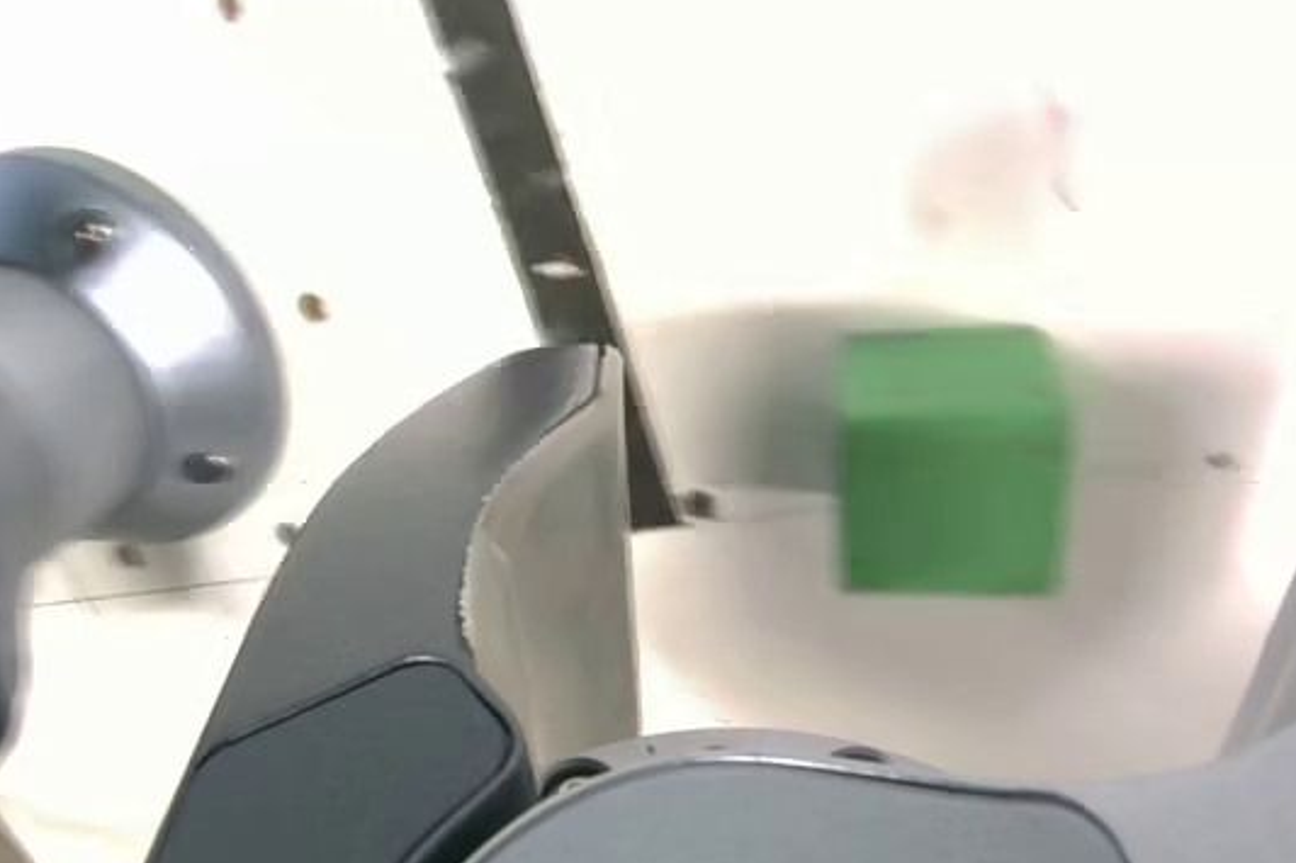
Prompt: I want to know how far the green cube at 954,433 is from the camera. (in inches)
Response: I'd estimate 6.5 in.

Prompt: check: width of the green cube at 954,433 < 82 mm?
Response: Yep

